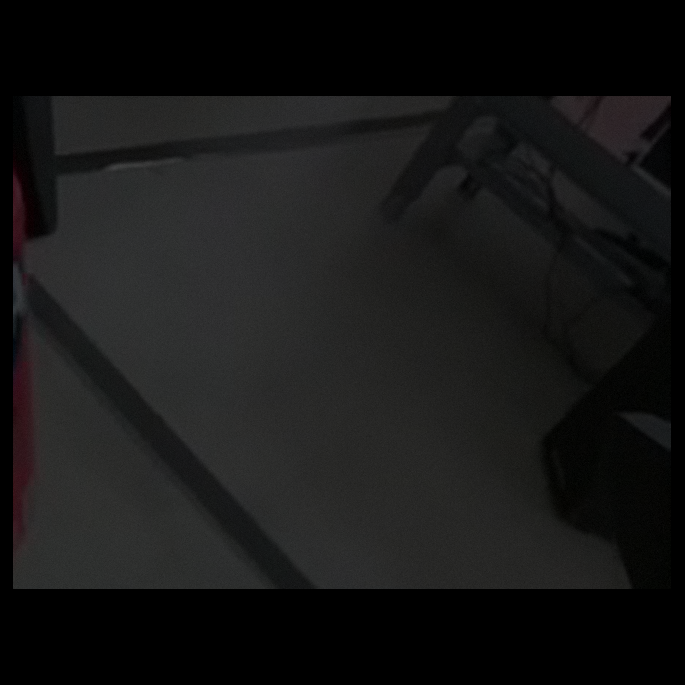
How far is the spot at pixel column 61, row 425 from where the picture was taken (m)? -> 1.63 m
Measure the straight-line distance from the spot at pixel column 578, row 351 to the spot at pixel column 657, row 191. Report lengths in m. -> 0.54 m
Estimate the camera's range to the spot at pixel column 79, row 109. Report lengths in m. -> 2.41 m
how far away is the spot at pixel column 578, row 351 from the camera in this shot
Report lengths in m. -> 2.86 m
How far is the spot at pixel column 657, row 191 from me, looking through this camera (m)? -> 2.52 m
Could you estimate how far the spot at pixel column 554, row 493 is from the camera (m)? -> 2.30 m
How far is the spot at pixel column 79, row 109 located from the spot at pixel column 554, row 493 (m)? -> 1.50 m
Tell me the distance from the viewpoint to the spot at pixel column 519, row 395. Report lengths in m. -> 2.54 m
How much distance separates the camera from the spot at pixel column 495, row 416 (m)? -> 2.41 m
